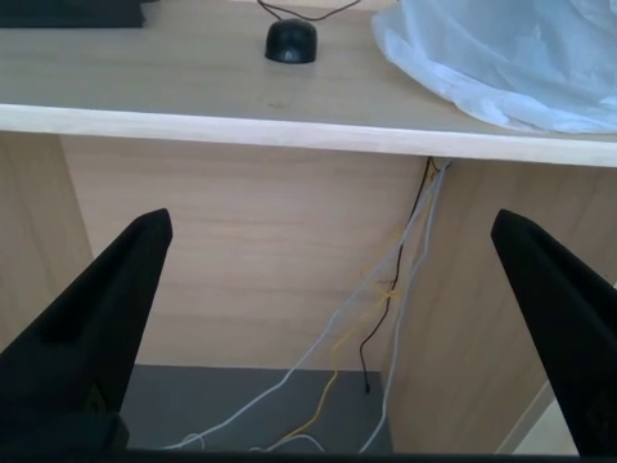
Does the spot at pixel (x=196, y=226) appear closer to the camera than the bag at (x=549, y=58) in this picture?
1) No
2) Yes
1)
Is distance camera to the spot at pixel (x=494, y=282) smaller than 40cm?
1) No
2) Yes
1)
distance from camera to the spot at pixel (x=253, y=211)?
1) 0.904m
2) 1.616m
1)
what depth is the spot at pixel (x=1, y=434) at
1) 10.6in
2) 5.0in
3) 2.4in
3)
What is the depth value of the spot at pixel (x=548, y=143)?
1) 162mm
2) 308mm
2)
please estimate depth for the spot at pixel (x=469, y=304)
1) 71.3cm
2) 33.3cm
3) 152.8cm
1)
